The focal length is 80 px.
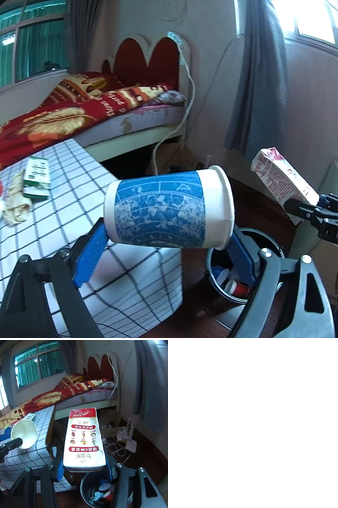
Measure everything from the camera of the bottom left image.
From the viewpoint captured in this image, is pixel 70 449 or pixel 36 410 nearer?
pixel 70 449

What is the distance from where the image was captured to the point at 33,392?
1731mm

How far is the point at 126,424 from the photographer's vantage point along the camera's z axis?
85.9 cm

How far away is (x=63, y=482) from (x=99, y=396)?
0.817 meters

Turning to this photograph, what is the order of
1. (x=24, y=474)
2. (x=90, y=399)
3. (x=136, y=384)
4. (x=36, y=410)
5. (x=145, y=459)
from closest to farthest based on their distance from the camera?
(x=24, y=474) < (x=136, y=384) < (x=145, y=459) < (x=36, y=410) < (x=90, y=399)

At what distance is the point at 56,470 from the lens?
0.223ft

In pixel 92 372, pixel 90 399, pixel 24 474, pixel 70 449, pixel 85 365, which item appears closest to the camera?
pixel 24 474

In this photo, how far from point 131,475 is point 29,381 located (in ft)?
8.471

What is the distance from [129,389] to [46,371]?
2.137 metres

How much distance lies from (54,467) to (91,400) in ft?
2.615

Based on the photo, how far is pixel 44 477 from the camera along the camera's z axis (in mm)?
53

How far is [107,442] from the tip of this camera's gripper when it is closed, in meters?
0.690

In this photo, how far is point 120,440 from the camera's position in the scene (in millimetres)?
729

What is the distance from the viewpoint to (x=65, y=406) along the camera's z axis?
76.1 centimetres

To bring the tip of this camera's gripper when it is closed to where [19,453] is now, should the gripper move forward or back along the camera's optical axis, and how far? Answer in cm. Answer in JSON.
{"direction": "forward", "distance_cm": 8.0}

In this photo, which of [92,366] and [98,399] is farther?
[92,366]

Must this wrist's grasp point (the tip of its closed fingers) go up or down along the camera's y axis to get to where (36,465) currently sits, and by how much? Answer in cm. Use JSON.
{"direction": "down", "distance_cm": 11.7}

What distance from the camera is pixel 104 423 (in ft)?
3.295

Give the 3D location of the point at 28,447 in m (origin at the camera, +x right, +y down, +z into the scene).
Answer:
(-0.132, 0.053, 0.148)

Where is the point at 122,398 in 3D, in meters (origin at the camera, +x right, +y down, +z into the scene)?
(0.463, -0.312, 0.851)

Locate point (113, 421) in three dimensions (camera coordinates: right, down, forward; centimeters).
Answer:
(37.3, -3.5, 96.9)

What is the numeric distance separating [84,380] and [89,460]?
4.957ft

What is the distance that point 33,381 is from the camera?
164.3cm

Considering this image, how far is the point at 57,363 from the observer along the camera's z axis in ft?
5.559

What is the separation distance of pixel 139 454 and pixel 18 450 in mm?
847

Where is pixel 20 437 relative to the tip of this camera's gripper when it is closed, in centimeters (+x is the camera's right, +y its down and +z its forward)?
(-14.4, -1.7, 0.6)

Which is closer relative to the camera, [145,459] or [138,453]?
[145,459]
